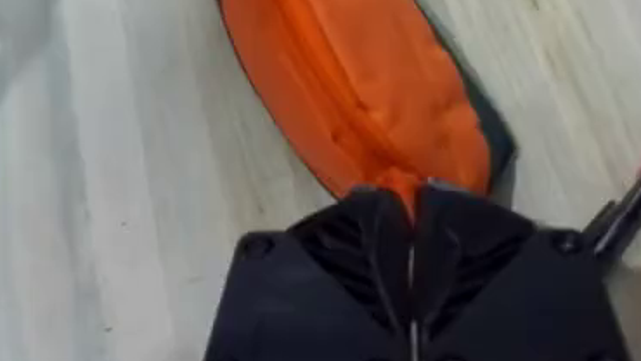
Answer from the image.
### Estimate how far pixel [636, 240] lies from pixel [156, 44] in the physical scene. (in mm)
294 mm

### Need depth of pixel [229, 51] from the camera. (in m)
0.371 m

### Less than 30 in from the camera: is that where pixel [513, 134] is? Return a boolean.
true

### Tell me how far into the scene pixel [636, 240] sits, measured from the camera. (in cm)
25.2 cm

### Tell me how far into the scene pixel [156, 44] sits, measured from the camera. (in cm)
39.9 cm

